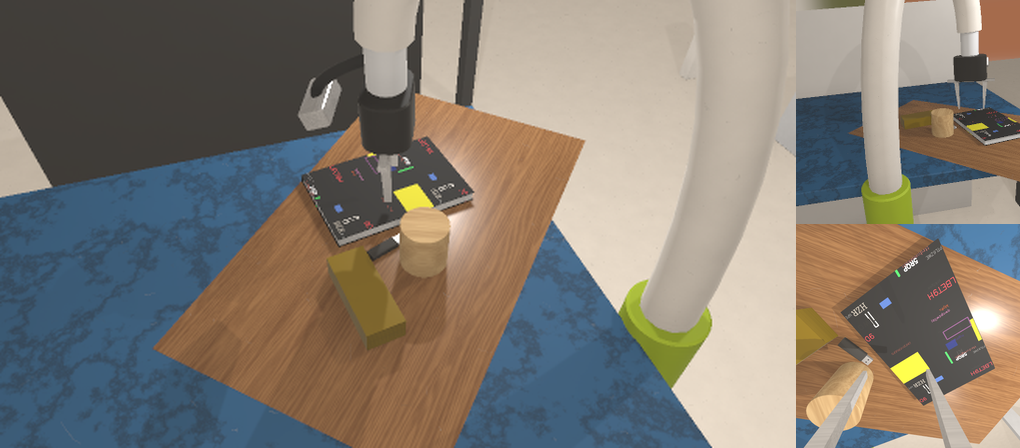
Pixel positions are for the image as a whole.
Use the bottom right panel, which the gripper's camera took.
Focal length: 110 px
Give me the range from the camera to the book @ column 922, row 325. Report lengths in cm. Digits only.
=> 14.1
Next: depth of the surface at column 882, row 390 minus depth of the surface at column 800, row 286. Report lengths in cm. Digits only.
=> 6.2
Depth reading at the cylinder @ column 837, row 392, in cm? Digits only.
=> 11.6
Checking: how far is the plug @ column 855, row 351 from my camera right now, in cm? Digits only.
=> 15.5
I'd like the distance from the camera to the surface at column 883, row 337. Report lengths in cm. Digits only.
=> 14.4
